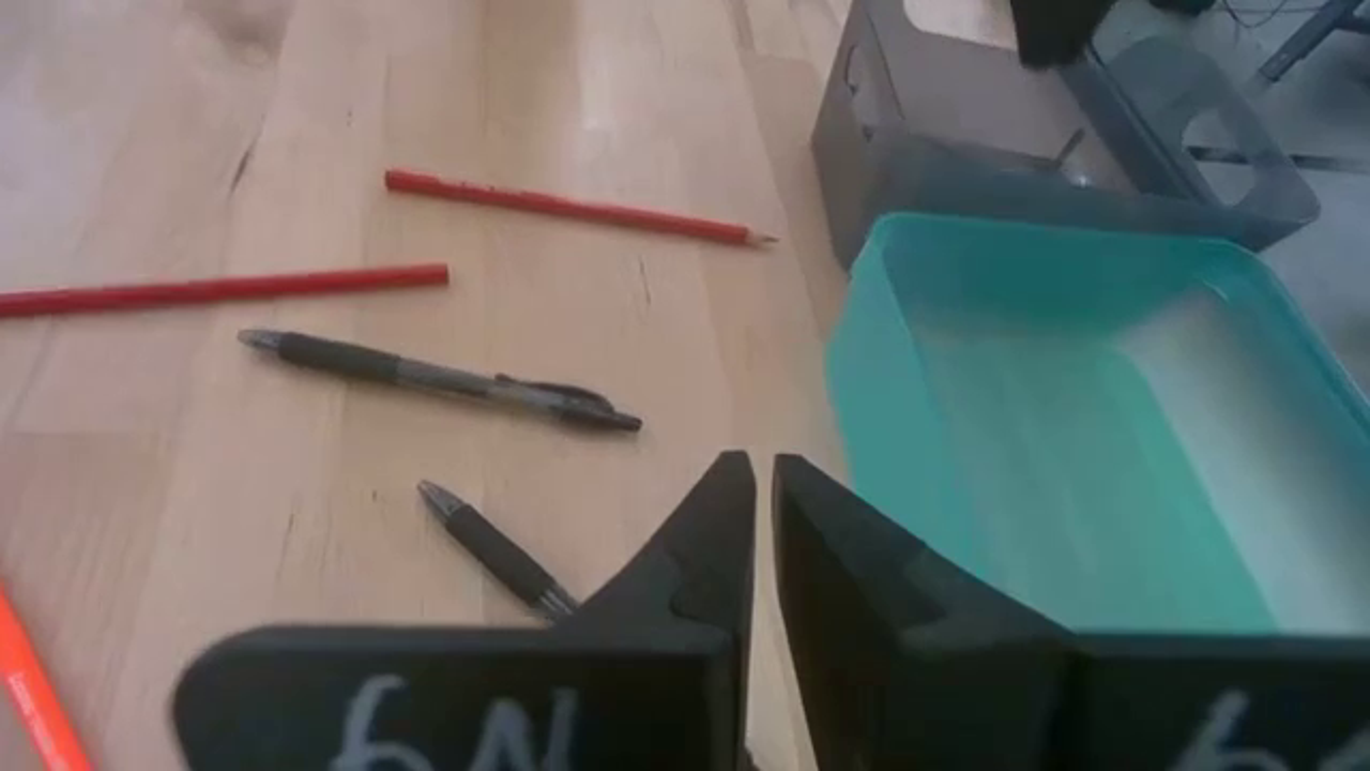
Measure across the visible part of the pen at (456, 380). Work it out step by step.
Real span: about 14.4 cm
Edge pixels: (238, 334), (638, 419)
Span in the image = sqrt((638 - 238)^2 + (419 - 334)^2) = 409 px
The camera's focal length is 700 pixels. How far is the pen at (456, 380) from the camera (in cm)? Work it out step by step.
Depth = focal length * real span / span in the image = 700 * 14.4 / 409 = 24.6 cm
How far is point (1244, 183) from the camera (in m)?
0.327
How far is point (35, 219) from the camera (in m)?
0.252
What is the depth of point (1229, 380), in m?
0.307
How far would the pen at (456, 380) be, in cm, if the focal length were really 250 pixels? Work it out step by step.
Depth = focal length * real span / span in the image = 250 * 14.4 / 409 = 8.8 cm
